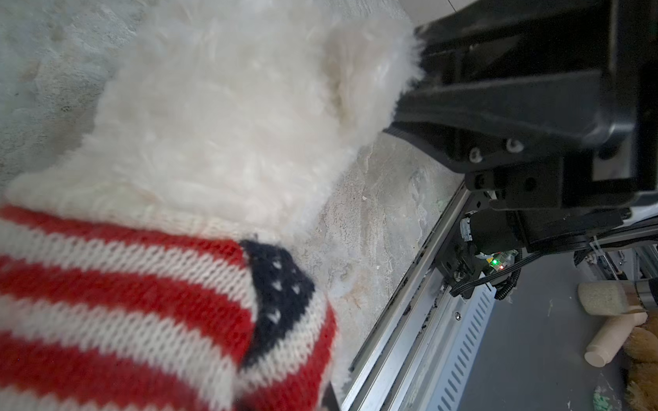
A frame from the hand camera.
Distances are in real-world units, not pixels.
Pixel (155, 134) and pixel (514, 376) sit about 50.4 cm from each other.
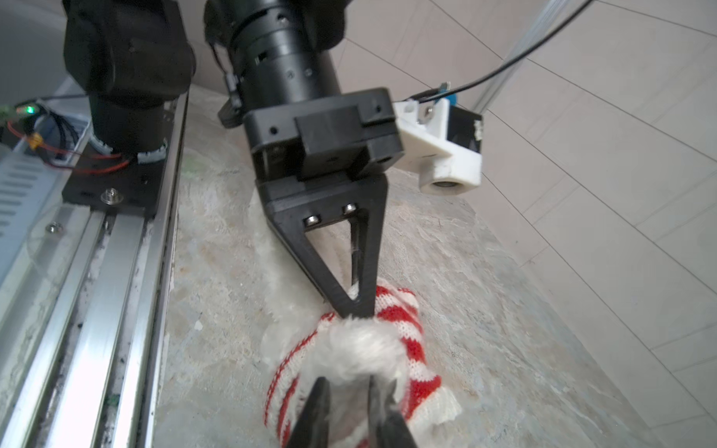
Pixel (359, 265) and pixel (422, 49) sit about 68.9 cm from each other.
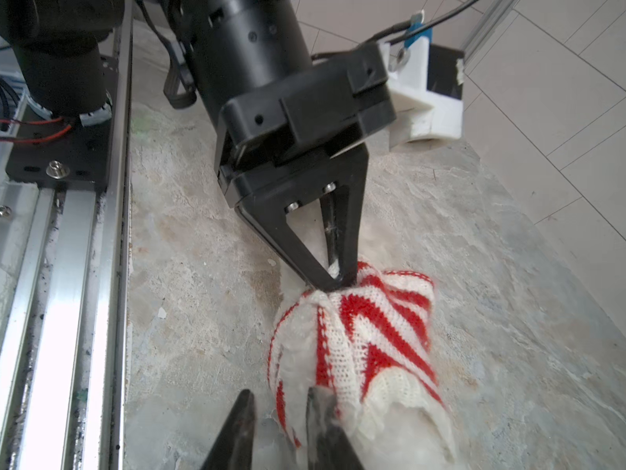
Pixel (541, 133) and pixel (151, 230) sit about 74.6 cm from each other.
